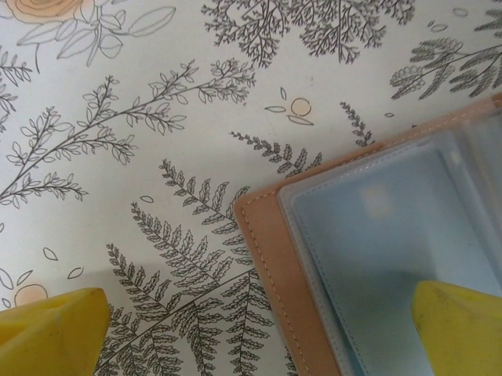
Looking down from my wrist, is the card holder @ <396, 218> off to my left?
No

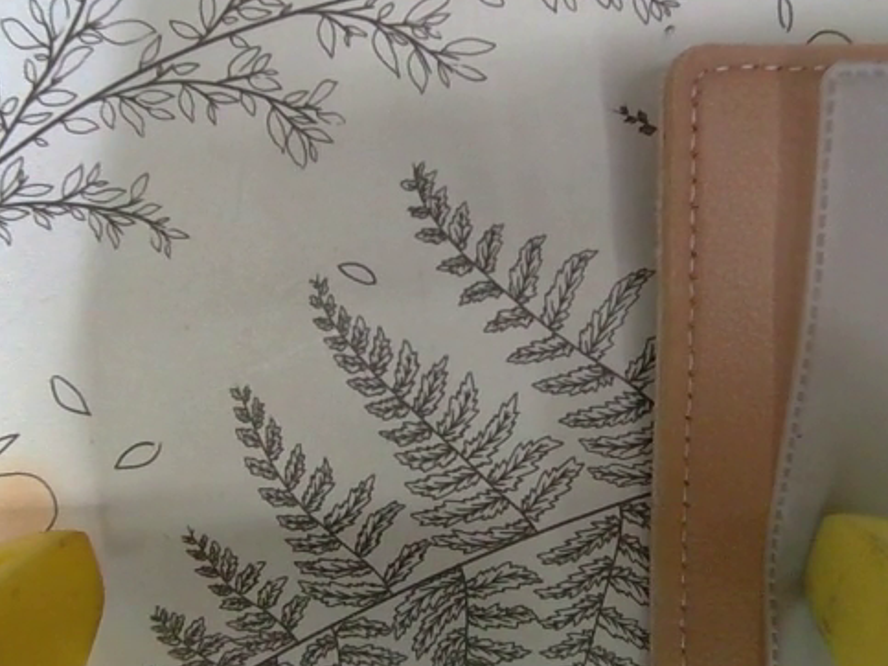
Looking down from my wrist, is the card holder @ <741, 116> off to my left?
No

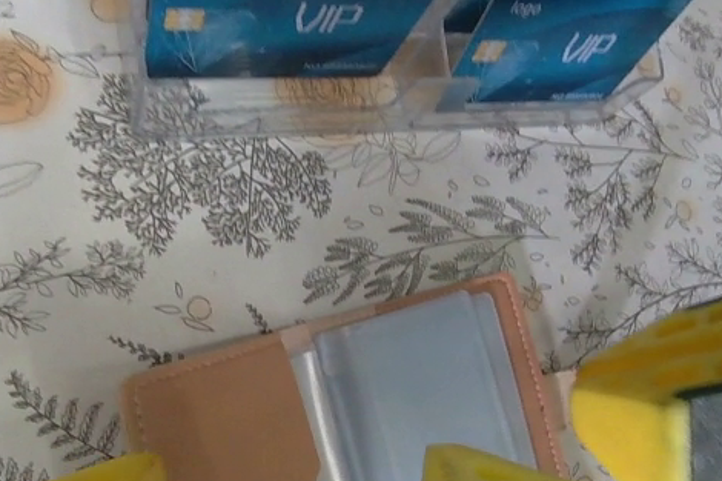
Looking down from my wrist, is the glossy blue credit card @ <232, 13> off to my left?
Yes

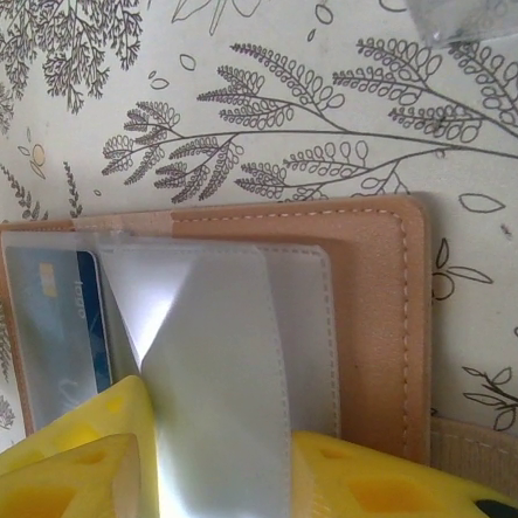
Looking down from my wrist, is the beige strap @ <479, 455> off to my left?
No

